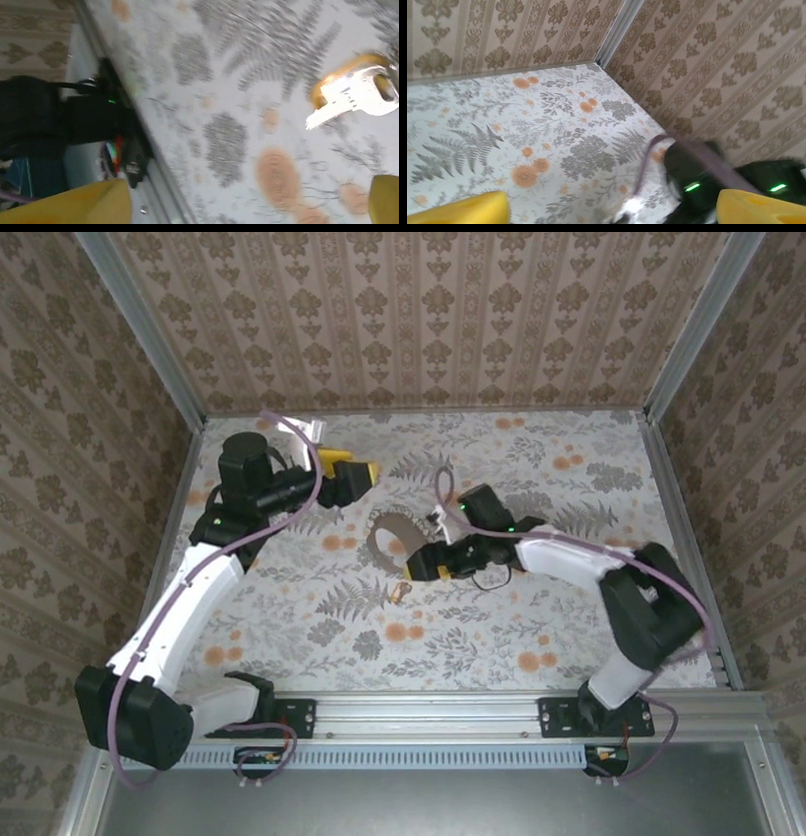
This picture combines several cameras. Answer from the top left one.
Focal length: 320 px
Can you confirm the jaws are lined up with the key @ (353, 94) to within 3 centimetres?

No.

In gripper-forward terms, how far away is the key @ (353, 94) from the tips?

7.7 centimetres.

